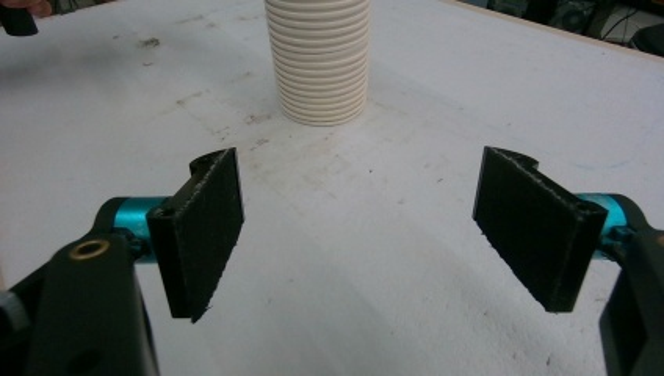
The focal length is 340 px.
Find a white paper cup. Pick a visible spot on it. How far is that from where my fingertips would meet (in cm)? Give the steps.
Where the fingertips would meet: pixel (358, 207), depth ≈ 11.2 cm
White paper cup: pixel (318, 28), depth ≈ 20.8 cm
Forward = object depth - fingertip depth = 20.8 - 11.2 = 9.6 cm
Right of the fingertips ≈ -1.7 cm
Down from the fingertips ≈ -10.4 cm
Distance = sqrt(forward^2 + right^2 + down^2) = sqrt(9.6^2 + (-1.7)^2 + (-10.4)^2) = 14.3 cm
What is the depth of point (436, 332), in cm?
15.2
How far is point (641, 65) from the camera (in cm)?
31.5
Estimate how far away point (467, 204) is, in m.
0.20
